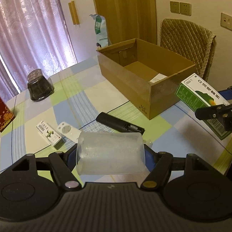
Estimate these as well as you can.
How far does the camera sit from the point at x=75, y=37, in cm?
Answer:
111.8 centimetres
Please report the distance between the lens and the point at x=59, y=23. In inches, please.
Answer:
42.5 inches
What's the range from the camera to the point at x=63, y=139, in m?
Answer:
0.389 metres
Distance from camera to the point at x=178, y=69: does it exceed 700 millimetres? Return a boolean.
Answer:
false
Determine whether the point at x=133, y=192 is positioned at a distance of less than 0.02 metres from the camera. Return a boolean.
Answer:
false
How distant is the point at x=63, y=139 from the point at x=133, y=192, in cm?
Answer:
37.7 centimetres
